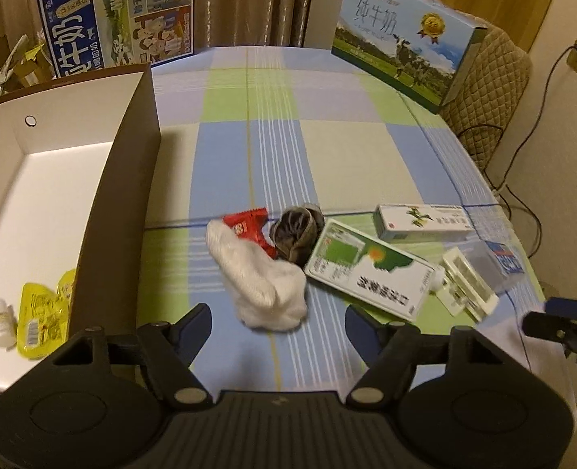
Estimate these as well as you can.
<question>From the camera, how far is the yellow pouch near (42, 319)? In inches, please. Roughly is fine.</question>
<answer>about 8 in</answer>
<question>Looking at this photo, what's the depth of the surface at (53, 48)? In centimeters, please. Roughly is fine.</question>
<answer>about 31 cm</answer>
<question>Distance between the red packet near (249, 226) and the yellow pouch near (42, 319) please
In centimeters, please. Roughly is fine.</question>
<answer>about 23 cm</answer>
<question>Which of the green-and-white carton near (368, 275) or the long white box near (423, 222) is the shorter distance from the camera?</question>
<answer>the green-and-white carton</answer>
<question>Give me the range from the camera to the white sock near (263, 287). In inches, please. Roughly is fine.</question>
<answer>about 8 in</answer>
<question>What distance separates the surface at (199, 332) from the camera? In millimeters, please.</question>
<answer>about 124 mm</answer>
